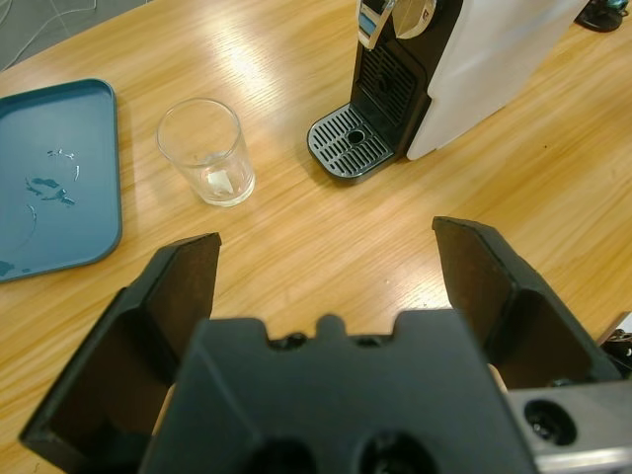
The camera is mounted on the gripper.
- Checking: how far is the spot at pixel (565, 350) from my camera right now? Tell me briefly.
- Somewhere near 0.066 m.
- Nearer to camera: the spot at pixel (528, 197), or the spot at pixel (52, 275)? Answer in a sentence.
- The spot at pixel (52, 275) is in front.
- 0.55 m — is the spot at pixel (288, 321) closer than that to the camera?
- Yes
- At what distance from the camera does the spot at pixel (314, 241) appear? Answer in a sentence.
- The depth is 0.318 m.
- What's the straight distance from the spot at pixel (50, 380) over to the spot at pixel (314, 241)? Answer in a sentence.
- It comes to 0.282 m.
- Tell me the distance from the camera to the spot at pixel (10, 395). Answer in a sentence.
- I'd estimate 0.261 m.
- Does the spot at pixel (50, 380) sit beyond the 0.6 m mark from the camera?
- No
